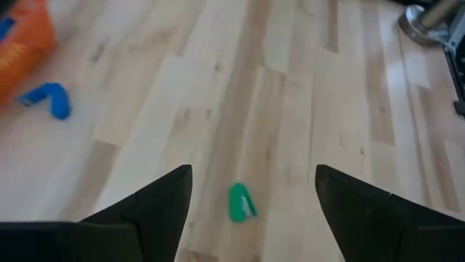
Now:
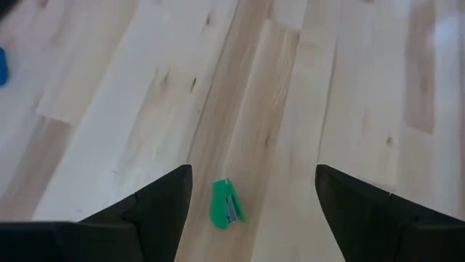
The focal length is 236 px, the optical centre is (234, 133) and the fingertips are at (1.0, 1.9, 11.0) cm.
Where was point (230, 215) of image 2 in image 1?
[246, 212]
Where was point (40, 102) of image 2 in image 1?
[95, 130]
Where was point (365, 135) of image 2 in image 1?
[343, 149]
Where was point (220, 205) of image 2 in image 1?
[237, 204]
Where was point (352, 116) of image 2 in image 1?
[332, 135]
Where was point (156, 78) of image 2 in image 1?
[180, 111]
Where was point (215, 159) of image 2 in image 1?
[230, 169]
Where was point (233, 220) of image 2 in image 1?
[248, 216]
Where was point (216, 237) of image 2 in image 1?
[235, 229]
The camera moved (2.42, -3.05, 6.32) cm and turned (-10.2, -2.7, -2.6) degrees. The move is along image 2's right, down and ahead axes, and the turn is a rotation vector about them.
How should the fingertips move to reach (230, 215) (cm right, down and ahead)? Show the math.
In image 1: (246, 212)
Lens distortion: small
Corrected for the turn = (246, 212) rotated by (10.2, 2.7, 2.6) degrees = (254, 168)
Disparity in y = 168 - 215 = -47 px
Pixels from centre = 168 - 133 = 35 px
Depth = (focal length · move down - pixels from centre · move ahead) / disparity = (236 · (-3.05) - 35 · 6.32) / (-47) = (-719.8 - 221.2) / (-47) = -941 / (-47) = 20.0 cm
Right of the camera = (x - centre x) · depth / focal length = (230 - 234) · 20.0 / 236 = -0.3 cm
Down from the camera = (y - centre y) · depth / focal length = (215 - 133) · 20.0 / 236 = 6.9 cm
Offset = (right, down, depth) - fingertips = (-0.3, 6.9, 20.0) - (1.0, 1.9, 11.0) = (-1.3, 5.0, 9.0) cm
Is that point where the fingertips would close? no
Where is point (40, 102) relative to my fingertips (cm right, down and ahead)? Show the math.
In image 1: (95, 130)
Lens distortion: small
Corrected for the turn = (95, 130) rotated by (10.2, 2.7, 2.6) degrees = (108, 82)
Disparity in x = 108 - 40 = 68 px
Pixels from centre = 108 - 234 = -126 px
Depth = (focal length · move right - pixels from centre · move ahead) / disparity = (236 · 2.42 - (-126) · 6.32) / 68 = (571.12 - (-796.32)) / 68 = 1367.44 / 68 = 20.1 cm
Right of the camera ≈ -16.7 cm
Down from the camera ≈ -2.7 cm
Offset = (right, down, depth) - fingertips = (-16.7, -2.7, 20.1) - (1.0, 1.9, 11.0) = (-17.7, -4.6, 9.1) cm
Is that point where the fingertips would close? no
